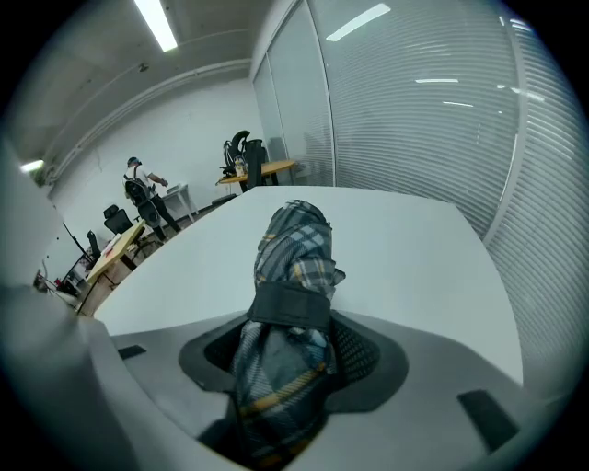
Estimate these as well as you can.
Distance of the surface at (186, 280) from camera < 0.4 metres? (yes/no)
Yes.
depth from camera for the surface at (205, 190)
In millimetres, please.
Looks like 2511 millimetres.
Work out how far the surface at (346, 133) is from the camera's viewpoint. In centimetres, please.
79 centimetres.
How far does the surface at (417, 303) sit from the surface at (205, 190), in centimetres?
329 centimetres or so.
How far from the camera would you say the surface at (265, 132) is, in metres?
The camera is 2.18 metres from the surface at (265, 132).
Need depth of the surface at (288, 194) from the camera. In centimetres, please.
Maybe 57 centimetres.
